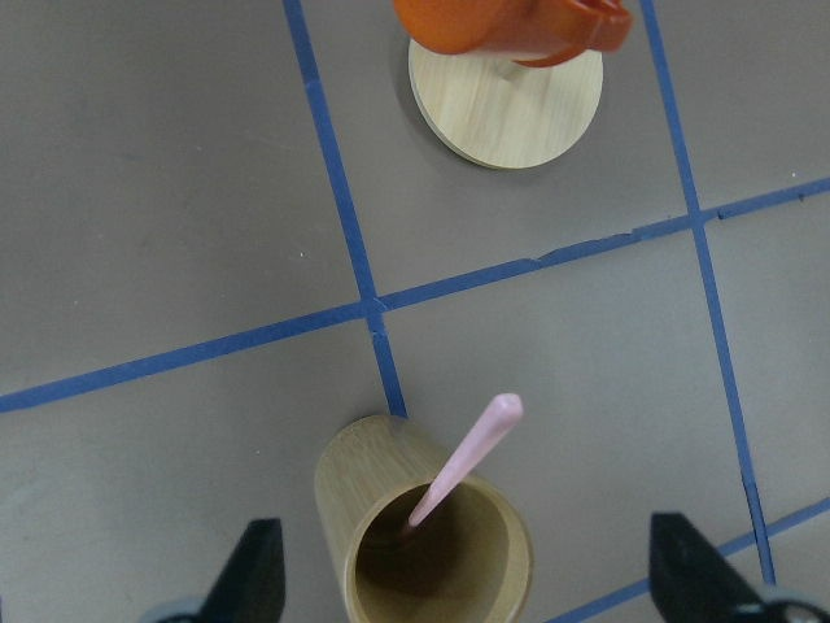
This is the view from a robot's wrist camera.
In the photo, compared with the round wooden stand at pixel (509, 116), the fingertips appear lower.
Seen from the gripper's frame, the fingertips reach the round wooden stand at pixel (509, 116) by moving 0.04 meters right, 0.16 meters up and 0.23 meters forward.
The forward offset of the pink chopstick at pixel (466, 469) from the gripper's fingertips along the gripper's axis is 0.05 meters.
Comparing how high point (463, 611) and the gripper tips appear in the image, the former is lower.
